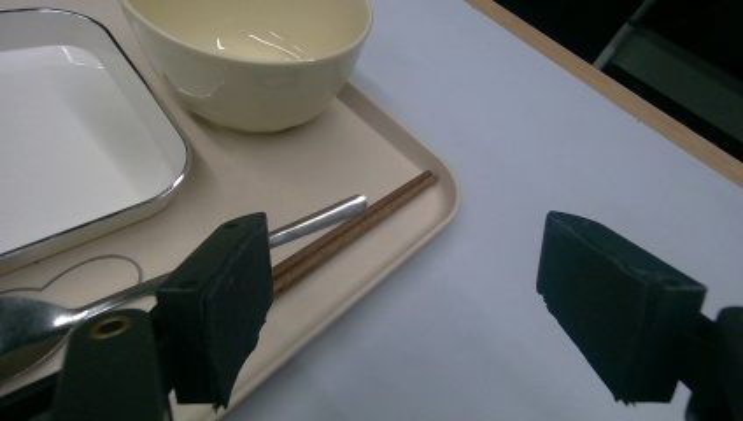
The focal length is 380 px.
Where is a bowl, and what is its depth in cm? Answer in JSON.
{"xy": [288, 71], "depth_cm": 17.0}
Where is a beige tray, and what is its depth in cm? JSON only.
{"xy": [284, 172], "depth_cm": 20.9}
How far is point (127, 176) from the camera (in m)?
0.184
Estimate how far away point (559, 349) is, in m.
0.189
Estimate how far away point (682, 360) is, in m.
0.065
